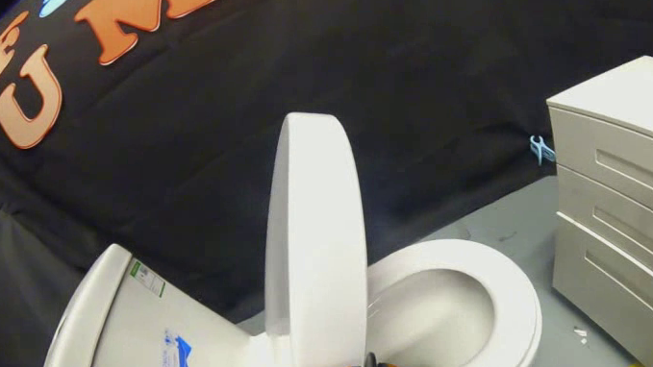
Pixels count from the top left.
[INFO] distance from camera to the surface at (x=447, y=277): 18 in.
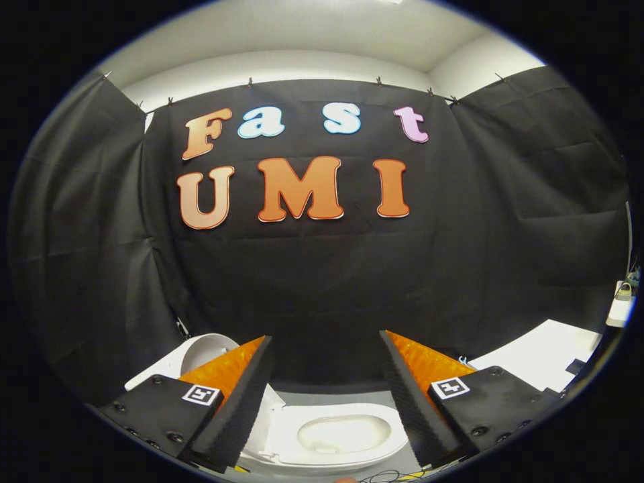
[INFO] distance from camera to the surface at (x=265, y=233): 38 in.
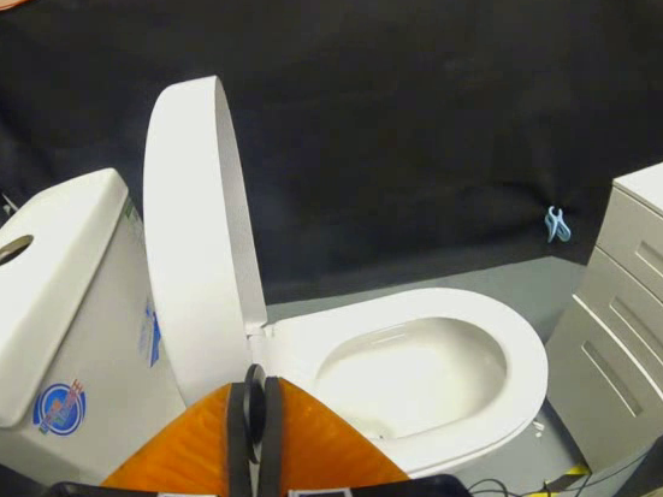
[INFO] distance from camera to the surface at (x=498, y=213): 48 in.
